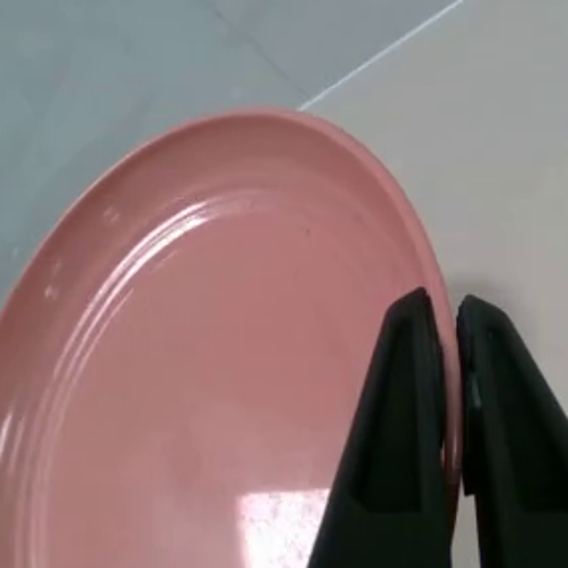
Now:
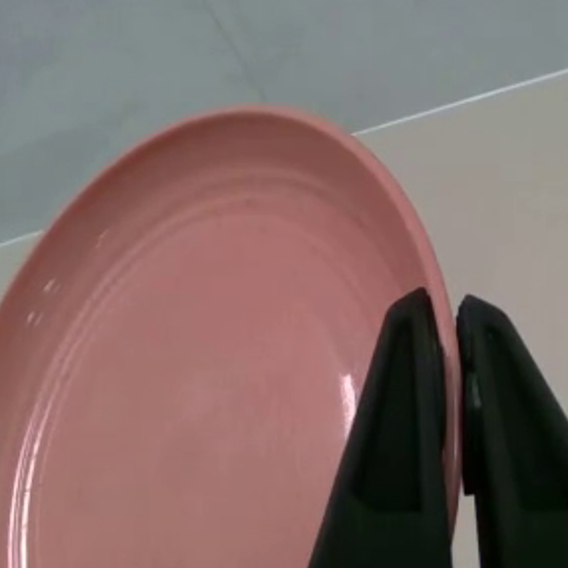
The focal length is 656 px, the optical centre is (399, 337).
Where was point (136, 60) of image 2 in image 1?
[132, 55]
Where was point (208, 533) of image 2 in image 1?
out of view
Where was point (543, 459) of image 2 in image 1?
on the gripper
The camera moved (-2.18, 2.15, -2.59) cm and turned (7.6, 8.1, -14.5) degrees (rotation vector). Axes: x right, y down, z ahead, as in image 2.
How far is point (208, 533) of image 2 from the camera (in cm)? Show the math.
Same point in image 1: out of view, so can't triangulate
Estimated depth ≈ 14.9 cm
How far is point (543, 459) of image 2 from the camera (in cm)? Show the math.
Same point in image 1: it moves with the camera, so can't triangulate
Estimated depth ≈ 8.8 cm
